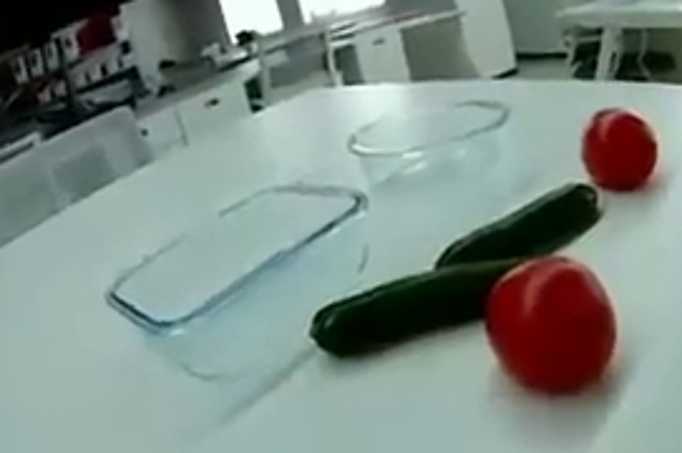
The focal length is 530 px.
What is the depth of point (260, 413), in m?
0.301
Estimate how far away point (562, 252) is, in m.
0.373
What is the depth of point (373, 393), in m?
0.295
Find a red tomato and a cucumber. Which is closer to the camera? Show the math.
Red tomato: pixel (549, 315), depth ≈ 24.0 cm
Cucumber: pixel (549, 222), depth ≈ 38.1 cm
Compare the depths: 24.0 < 38.1
Answer: red tomato
